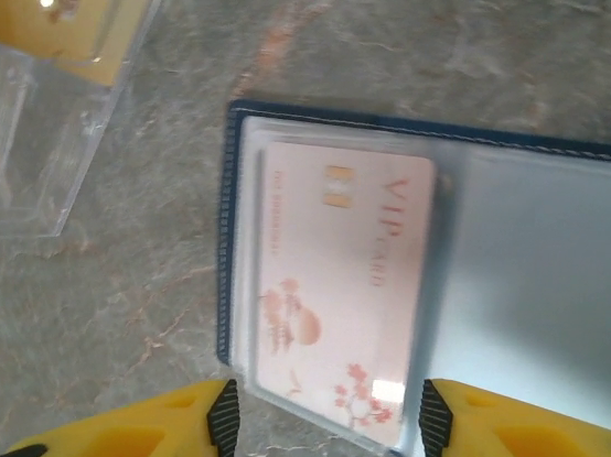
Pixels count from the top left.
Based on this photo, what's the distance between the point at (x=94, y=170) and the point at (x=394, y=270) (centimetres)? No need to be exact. 17cm
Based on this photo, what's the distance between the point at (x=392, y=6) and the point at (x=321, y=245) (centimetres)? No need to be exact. 7cm
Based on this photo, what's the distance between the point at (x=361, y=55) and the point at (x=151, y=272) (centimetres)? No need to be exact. 14cm
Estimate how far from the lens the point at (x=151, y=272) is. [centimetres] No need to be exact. 20cm or so.
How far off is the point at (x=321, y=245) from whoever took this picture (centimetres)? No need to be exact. It's 13cm away.
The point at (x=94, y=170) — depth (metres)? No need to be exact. Its depth is about 0.22m.
